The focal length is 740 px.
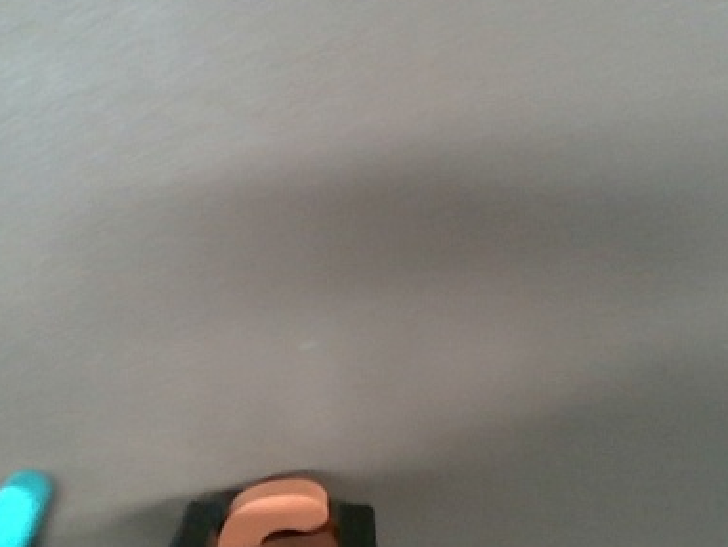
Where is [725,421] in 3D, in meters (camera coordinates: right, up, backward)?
(0.080, -0.033, -0.166)

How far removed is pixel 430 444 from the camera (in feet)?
0.534

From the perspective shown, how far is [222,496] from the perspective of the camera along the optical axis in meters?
0.162

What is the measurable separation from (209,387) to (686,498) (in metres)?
0.110

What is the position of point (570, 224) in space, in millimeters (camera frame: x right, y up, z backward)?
(43, 10, -157)

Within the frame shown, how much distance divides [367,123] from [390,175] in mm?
11

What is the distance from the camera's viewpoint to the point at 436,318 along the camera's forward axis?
158mm

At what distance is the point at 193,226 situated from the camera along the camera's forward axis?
0.152 m

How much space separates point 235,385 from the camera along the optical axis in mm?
158

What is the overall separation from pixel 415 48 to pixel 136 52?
5.6 centimetres

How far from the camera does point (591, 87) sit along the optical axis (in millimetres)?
152

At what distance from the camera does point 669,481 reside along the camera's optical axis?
168 mm

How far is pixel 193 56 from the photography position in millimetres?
146

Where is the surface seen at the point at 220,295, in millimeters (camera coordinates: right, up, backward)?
(-30, -5, -154)

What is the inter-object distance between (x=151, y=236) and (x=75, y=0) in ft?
0.159

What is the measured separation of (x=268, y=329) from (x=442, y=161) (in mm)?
50

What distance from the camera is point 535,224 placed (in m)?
0.156

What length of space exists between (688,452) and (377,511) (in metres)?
0.071
